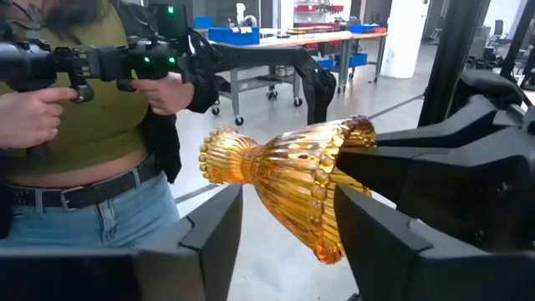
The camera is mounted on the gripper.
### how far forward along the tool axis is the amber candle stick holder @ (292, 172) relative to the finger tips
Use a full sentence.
Measured along the approach axis, the fingertips are short of the amber candle stick holder @ (292, 172) by 0.008 m.

